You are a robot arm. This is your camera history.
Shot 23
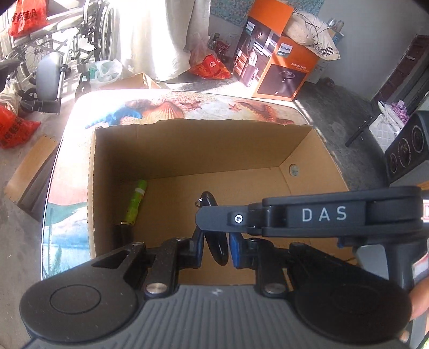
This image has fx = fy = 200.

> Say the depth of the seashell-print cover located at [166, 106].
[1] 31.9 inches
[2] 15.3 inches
[2]
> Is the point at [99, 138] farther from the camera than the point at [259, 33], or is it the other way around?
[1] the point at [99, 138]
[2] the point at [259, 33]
[2]
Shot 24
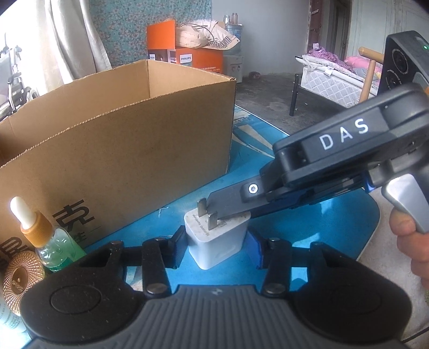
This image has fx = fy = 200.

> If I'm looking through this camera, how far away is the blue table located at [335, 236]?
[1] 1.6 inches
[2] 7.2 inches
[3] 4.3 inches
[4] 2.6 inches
[2]
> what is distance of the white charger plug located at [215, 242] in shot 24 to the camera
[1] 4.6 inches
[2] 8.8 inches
[1]
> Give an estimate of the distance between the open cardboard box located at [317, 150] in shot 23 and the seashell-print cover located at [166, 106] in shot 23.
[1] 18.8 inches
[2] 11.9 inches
[2]
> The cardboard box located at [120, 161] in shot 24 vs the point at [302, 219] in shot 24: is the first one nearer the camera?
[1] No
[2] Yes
[2]
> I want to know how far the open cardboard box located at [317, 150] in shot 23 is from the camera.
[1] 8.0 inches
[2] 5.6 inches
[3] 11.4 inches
[3]
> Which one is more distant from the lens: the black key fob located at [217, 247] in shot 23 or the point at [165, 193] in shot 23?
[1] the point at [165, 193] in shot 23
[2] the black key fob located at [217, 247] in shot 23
[1]
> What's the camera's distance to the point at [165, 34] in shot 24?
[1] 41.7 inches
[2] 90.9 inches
[1]
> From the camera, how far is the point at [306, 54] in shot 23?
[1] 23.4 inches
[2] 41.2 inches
[2]
